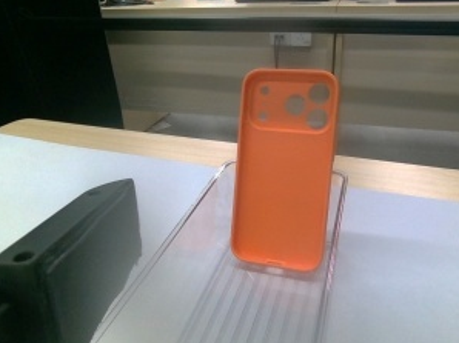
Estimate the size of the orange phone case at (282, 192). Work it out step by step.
Real size ≈ 15.3 cm
Opposite edges: (277, 265), (292, 70)
Size in the image = √((292 − 277)² + (265 − 70)²) = 196 px
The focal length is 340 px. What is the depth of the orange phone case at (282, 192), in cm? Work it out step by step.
Distance = focal length × real size / size in the image = 340 × 15.3 / 196 = 26.5 cm
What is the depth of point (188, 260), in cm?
28.2
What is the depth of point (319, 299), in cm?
24.4
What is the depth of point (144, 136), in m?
0.543
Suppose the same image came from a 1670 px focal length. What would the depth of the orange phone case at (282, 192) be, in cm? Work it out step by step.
Distance = focal length × real size / size in the image = 1670 × 15.3 / 196 = 130.4 cm
